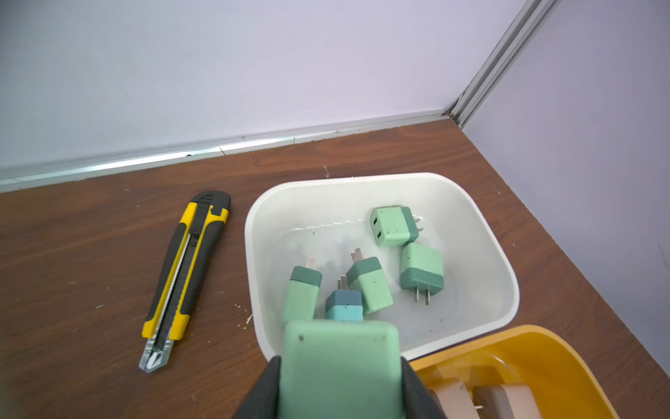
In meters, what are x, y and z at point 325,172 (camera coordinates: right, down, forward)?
(-0.015, -0.072, 0.331)

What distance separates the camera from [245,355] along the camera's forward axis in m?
0.207

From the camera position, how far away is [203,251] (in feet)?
0.734

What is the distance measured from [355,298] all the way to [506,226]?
0.295 meters

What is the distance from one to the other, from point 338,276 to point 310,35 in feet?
0.838

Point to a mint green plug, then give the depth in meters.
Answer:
[341, 344], 0.073 meters

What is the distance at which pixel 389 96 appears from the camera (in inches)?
15.26

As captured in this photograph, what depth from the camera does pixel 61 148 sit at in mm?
249

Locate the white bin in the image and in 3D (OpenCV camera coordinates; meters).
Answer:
[254, 217], at (-0.068, -0.008, 0.196)

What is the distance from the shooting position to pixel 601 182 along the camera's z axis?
0.347 meters

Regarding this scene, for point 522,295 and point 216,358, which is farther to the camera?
point 522,295

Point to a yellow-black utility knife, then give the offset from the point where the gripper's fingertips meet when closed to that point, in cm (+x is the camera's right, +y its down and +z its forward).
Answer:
[188,265], offset (-13.6, -1.8, 12.2)

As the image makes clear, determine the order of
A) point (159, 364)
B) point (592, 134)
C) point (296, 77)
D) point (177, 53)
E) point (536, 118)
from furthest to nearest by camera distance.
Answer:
point (536, 118)
point (592, 134)
point (296, 77)
point (177, 53)
point (159, 364)

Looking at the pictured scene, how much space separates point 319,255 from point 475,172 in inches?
12.58

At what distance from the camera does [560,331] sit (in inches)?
11.57

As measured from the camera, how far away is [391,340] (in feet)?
0.247

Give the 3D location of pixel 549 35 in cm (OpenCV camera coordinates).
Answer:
(32.5, -27.5, 35.9)

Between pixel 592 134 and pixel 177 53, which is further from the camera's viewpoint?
pixel 592 134

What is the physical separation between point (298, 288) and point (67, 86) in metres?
0.273

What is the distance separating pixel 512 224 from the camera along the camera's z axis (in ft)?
1.197
